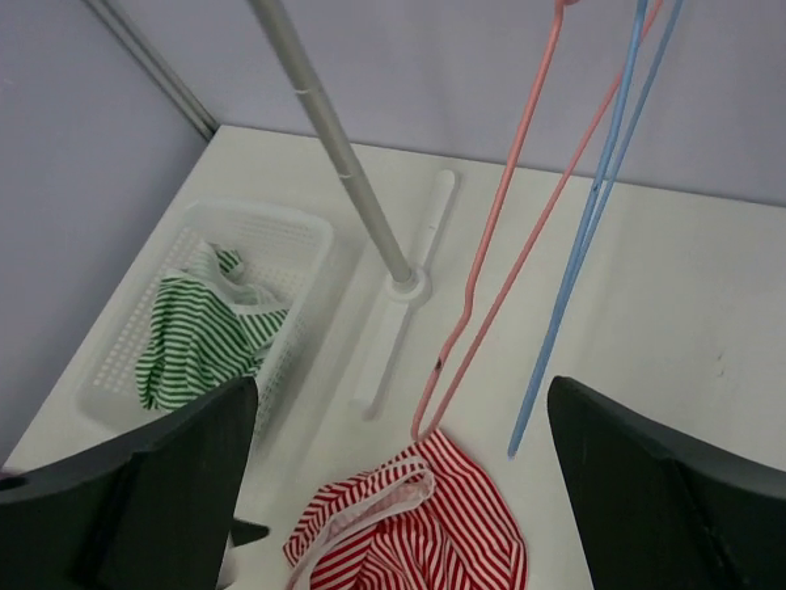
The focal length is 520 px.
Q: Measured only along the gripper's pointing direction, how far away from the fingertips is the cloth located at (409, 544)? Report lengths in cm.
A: ~7.8 centimetres
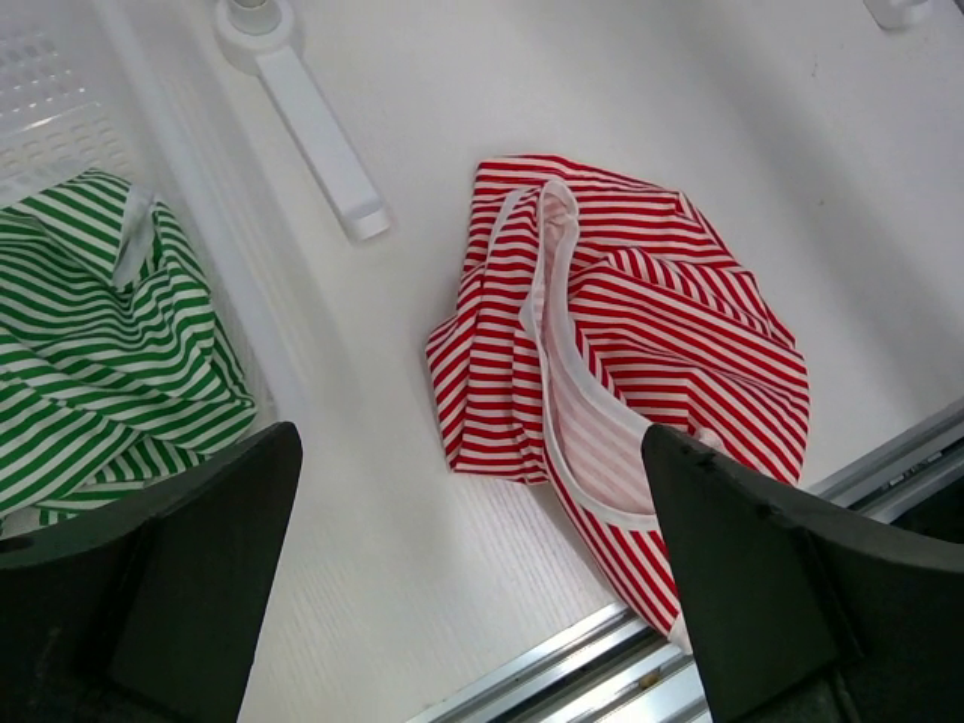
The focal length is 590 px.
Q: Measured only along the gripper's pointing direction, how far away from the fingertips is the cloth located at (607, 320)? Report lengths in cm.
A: ~18.9 centimetres
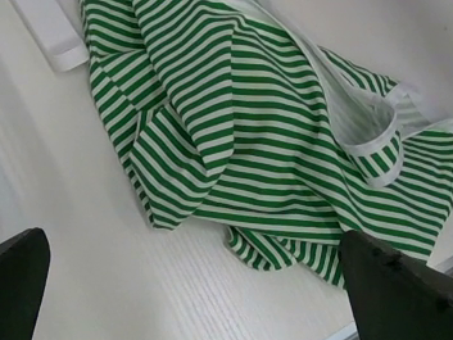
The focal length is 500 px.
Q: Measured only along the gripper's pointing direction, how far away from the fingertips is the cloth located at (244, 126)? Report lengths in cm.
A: ~19.2 centimetres
